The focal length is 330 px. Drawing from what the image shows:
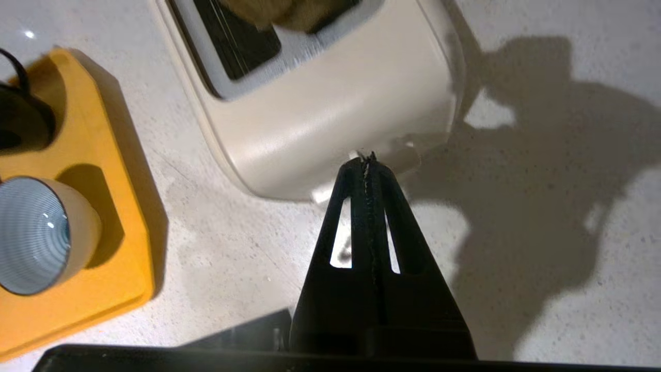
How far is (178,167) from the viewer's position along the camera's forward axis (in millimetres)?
365

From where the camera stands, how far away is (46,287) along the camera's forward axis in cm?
32.0

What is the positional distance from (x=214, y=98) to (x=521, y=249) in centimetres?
27.3

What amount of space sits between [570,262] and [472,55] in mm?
197

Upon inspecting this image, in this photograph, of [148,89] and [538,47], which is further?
[148,89]

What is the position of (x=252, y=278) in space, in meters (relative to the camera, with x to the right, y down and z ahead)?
(-0.080, 0.096, 0.344)

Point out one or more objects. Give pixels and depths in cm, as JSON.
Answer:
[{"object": "toaster", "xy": [330, 119], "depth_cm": 14.8}]

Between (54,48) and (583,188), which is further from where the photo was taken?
(54,48)

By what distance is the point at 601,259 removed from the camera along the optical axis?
26.8cm

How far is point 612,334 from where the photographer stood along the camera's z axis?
0.881 ft

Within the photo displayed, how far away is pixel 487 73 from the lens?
0.288 meters

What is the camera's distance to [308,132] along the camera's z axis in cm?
15.1

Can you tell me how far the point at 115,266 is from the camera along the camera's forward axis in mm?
380

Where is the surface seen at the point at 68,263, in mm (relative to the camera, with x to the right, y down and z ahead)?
(-251, 75, 316)

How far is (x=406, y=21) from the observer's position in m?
0.138

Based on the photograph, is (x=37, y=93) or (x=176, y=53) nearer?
(x=176, y=53)

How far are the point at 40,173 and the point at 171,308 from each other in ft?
0.791

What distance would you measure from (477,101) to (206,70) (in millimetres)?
231
